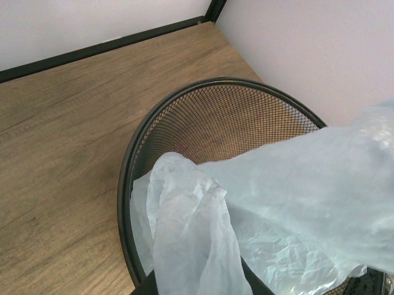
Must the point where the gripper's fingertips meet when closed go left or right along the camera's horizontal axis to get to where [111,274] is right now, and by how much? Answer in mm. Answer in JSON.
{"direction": "left", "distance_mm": 132}

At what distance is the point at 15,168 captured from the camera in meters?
0.37

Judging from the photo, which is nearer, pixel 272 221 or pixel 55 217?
pixel 272 221

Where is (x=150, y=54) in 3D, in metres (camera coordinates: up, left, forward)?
(0.221, 0.114, 0.557)

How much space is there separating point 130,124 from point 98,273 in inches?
10.20

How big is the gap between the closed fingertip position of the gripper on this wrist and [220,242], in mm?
25

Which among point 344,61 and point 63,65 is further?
point 344,61

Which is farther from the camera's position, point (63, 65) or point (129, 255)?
point (63, 65)

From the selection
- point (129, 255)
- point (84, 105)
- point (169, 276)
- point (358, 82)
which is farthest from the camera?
point (358, 82)

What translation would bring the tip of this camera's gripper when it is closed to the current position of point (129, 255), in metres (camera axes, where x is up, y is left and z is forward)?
(-0.029, 0.043, 0.049)

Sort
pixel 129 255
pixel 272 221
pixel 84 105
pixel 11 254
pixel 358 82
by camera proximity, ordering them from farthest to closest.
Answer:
1. pixel 358 82
2. pixel 84 105
3. pixel 11 254
4. pixel 272 221
5. pixel 129 255

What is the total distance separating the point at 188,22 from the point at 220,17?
0.12 meters

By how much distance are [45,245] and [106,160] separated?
154mm

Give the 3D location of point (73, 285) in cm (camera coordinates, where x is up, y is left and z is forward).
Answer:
(-19.1, 17.8, 33.4)

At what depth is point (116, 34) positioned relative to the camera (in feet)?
1.80

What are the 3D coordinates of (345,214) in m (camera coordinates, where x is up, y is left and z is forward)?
(-0.054, -0.122, 0.199)

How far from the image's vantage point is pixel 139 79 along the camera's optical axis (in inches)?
20.39

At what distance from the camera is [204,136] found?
0.52 metres

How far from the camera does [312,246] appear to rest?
0.20 m

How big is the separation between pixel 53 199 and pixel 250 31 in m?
0.64

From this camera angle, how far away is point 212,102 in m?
0.24

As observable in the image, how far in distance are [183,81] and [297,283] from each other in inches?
18.71

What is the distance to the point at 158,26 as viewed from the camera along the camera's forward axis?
624 millimetres

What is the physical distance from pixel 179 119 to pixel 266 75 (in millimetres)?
564

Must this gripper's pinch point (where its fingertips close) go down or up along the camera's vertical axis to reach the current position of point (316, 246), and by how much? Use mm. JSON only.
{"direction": "down", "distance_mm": 45}

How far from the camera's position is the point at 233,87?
24.1 cm

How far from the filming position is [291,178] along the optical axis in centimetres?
19.9
